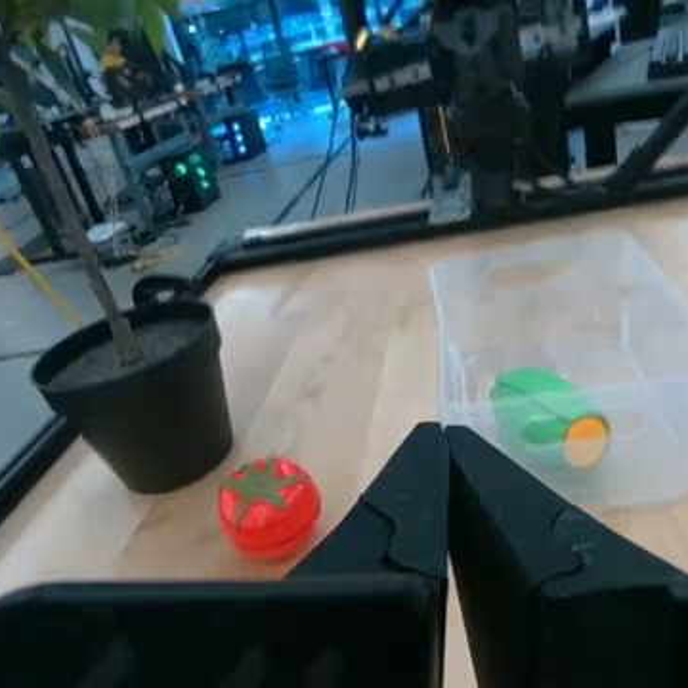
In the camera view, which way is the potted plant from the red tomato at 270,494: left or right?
left
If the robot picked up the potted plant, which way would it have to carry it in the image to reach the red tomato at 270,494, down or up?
down
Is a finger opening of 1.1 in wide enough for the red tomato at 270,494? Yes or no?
No.
